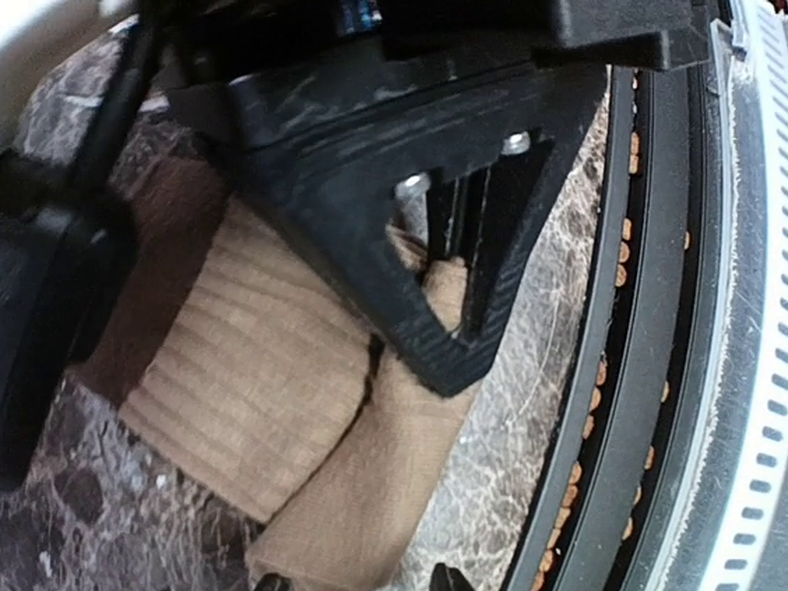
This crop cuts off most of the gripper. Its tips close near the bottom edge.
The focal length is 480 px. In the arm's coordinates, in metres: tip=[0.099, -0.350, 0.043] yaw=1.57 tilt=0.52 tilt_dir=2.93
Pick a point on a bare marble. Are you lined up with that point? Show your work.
Bare marble: at (106, 566)
Where the gripper would land: (355, 565)
Offset right in the image ≈ -0.071 m
Offset up in the image ≈ -0.012 m
Image right, in the arm's axes = (cos(yaw), sin(yaw)) = (cos(1.57), sin(1.57)) = (0.001, 1.000)
Image up, in the arm's axes = (-sin(yaw), cos(yaw)) = (-1.000, 0.001)
Move = offset right * image right + offset up * image up = -0.071 * (0.001, 1.000) + (-0.012) * (-1.000, 0.001) = (0.012, -0.071) m
New position = tip + move = (0.099, -0.350) + (0.012, -0.071) = (0.111, -0.421) m
Length of the move = sqrt(0.012^2 + (-0.071)^2) = 0.072 m
Lined up (within 0.02 m)? 0.072 >= 0.02, so no
